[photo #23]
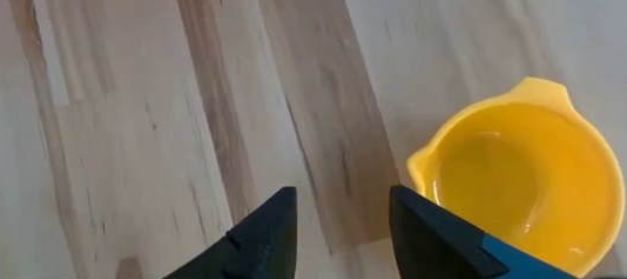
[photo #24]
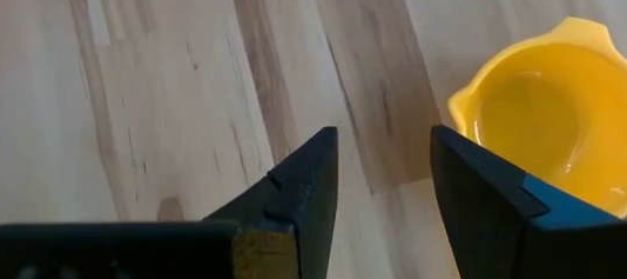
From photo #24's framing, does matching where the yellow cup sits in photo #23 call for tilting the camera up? Yes
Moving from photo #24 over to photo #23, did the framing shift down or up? Up
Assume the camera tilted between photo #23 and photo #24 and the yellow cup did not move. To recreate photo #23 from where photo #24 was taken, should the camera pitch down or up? Up
